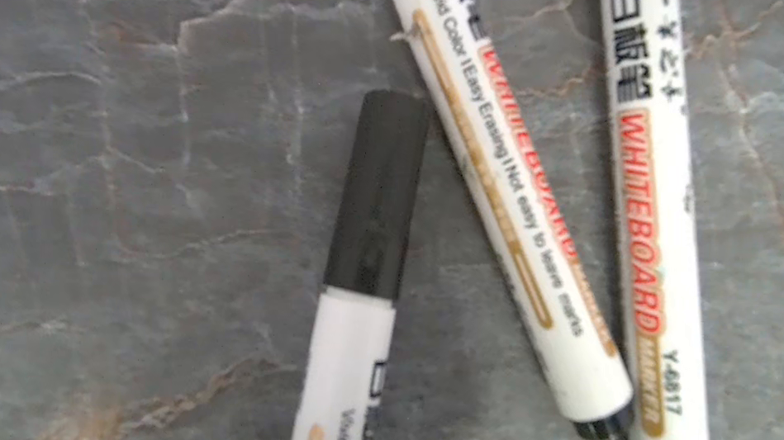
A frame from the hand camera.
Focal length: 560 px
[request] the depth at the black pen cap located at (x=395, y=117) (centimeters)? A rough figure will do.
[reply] 10cm.
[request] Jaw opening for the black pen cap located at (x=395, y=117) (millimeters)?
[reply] 13mm.
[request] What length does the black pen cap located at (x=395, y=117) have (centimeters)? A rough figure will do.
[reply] 3cm.
